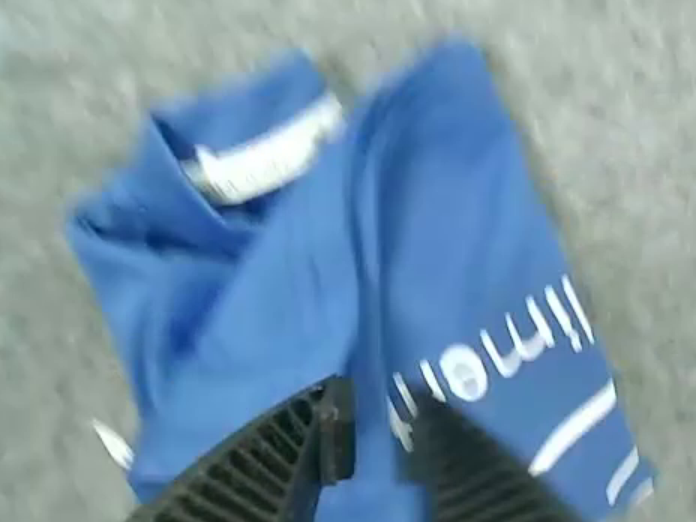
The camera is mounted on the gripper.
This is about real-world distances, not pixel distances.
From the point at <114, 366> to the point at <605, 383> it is 14 centimeters.
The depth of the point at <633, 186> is 20 centimeters.
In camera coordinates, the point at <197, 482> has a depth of 10 centimeters.
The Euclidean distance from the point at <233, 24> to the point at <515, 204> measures 9 centimeters.
